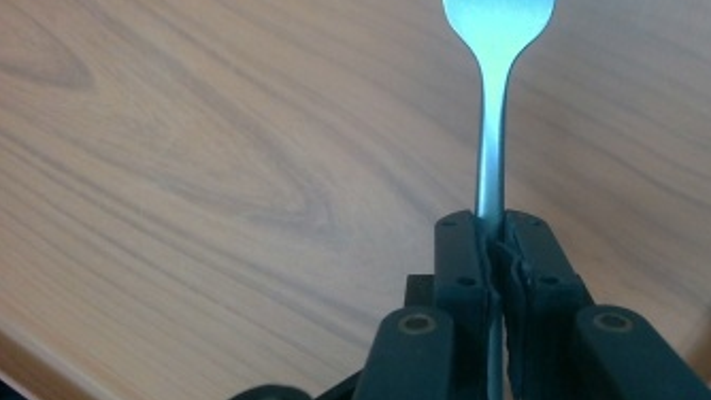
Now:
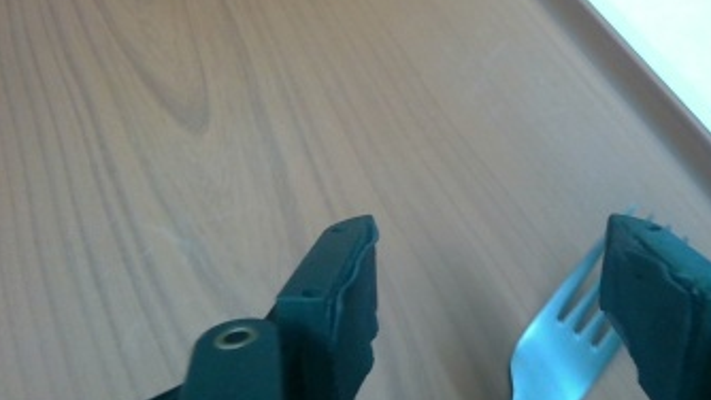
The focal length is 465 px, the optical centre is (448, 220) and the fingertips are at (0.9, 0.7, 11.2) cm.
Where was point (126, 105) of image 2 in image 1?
[16, 104]
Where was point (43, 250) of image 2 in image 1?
[76, 256]
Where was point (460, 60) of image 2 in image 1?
out of view
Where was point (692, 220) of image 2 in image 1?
out of view
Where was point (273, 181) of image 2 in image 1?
[182, 85]
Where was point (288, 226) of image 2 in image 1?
[223, 114]
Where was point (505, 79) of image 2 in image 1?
out of view
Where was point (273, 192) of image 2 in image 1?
[189, 94]
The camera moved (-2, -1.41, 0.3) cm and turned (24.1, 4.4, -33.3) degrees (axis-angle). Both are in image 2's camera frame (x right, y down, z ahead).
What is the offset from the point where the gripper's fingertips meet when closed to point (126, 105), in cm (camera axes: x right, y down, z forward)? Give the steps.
In image 1: (16, 104)
Lens distortion: small
With the camera's turn undone = (16, 104) rotated by (-24.1, -4.4, 33.3) degrees = (81, 74)
Shift in x = 81 − 126 = -45 px
Pixels from centre = 81 − 448 = -367 px
Depth = (focal length × move right − pixels from centre × move ahead) ÷ shift = (465 × (-2) − (-367) × 0.3) ÷ (-45) = (-930 − (-110.1)) ÷ (-45) = -819.9 ÷ (-45) = 18.2 cm
Right of the camera ≈ -12.8 cm
Down from the camera ≈ -4.6 cm
From the fingertips = (right, down, depth) − fingertips = (-12.8, -4.6, 18.2) − (0.9, 0.7, 11.2) = (-13.7, -5.3, 7.0) cm
Between the fingers? no
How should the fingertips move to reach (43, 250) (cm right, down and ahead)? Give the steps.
In image 1: (76, 256)
Lens distortion: small
With the camera's turn undone = (76, 256) rotated by (-24.1, -4.4, 33.3) degrees = (-6, 212)
Shift in x = -6 − 43 = -49 px
Pixels from centre = -6 − 448 = -454 px
Depth = (focal length × move right − pixels from centre × move ahead) ÷ shift = (465 × (-2) − (-454) × 0.3) ÷ (-49) = (-930 − (-136.2)) ÷ (-49) = -793.8 ÷ (-49) = 16.2 cm
Right of the camera ≈ -14.3 cm
Down from the camera ≈ 1.0 cm
From the fingertips = (right, down, depth) − fingertips = (-14.3, 1.0, 16.2) − (0.9, 0.7, 11.2) = (-15.2, 0.3, 5.0) cm
Between the fingers? no
